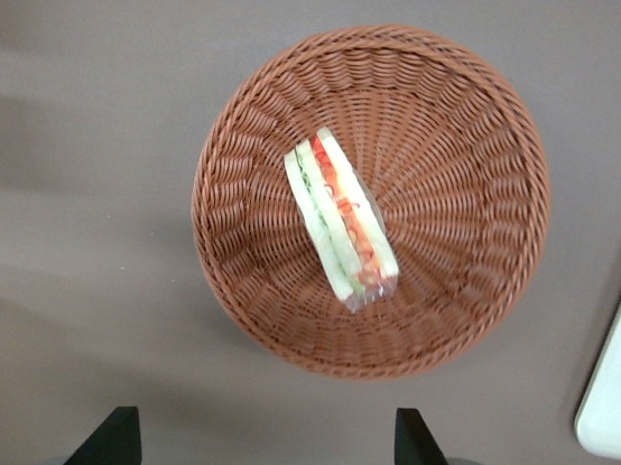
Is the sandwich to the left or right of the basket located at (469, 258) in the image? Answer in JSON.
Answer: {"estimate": "left"}
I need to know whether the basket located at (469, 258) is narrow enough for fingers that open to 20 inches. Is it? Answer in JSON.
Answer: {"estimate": true}
